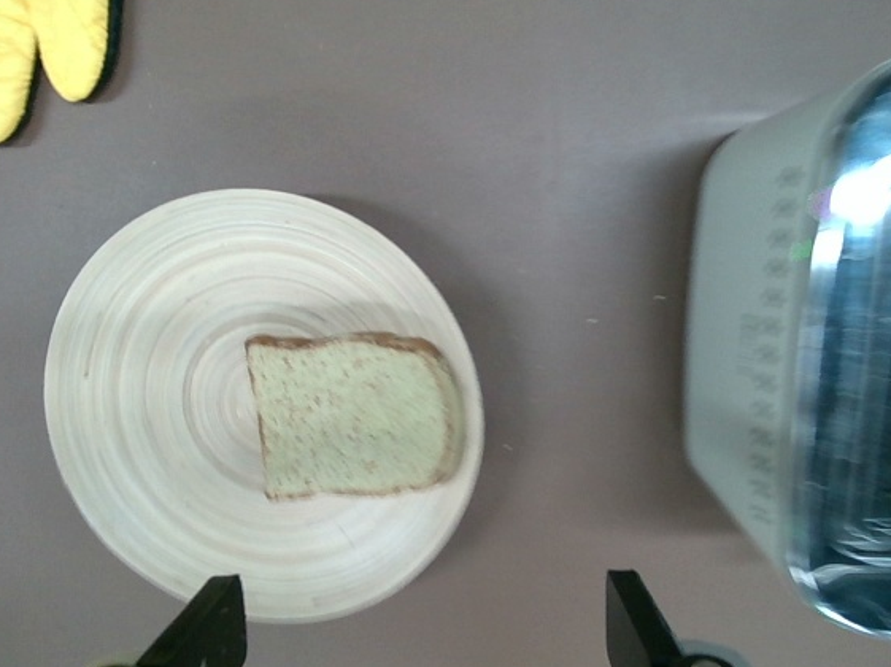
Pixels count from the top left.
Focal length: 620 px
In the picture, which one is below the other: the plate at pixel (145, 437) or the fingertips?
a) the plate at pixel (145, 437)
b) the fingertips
b
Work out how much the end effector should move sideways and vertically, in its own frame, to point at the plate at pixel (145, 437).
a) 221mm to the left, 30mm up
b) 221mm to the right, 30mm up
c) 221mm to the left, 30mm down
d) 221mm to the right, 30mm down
c
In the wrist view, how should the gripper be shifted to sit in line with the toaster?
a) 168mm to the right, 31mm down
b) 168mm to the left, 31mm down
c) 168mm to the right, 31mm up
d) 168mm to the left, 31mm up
c
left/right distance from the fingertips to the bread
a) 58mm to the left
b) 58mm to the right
a
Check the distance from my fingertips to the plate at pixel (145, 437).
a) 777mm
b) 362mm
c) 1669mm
b
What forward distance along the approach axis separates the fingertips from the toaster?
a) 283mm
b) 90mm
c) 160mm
b
